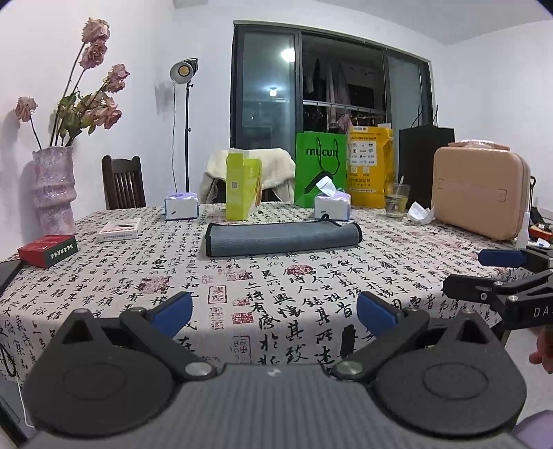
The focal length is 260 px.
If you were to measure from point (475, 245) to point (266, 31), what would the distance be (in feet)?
8.489

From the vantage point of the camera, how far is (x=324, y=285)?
0.335 m

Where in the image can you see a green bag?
(320, 173)

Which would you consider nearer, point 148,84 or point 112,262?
point 112,262

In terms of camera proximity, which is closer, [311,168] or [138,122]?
[311,168]

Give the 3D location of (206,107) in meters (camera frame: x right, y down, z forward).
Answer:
(-0.599, -1.078, 2.031)

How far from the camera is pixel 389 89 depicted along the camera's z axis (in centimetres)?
238.9

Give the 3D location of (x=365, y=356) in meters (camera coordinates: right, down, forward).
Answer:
(0.026, 0.036, 0.063)

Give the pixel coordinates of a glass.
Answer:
(397, 200)

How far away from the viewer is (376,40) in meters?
2.124

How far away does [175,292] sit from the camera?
310mm

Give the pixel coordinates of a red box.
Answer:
[47, 250]

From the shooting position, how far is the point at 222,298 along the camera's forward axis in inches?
11.83

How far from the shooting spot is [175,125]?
1859mm

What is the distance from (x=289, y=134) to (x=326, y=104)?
969 millimetres

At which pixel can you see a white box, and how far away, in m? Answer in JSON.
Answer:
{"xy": [119, 230], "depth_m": 0.520}

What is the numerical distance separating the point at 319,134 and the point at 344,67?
2627 mm

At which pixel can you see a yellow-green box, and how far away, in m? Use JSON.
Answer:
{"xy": [242, 188], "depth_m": 0.684}

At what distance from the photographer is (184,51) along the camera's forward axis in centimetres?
184.0

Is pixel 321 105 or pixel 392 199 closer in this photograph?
pixel 392 199

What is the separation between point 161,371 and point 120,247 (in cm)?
50.2

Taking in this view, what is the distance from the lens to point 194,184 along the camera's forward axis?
82.36 inches

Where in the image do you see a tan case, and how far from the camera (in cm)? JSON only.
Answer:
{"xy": [480, 192], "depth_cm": 51.7}
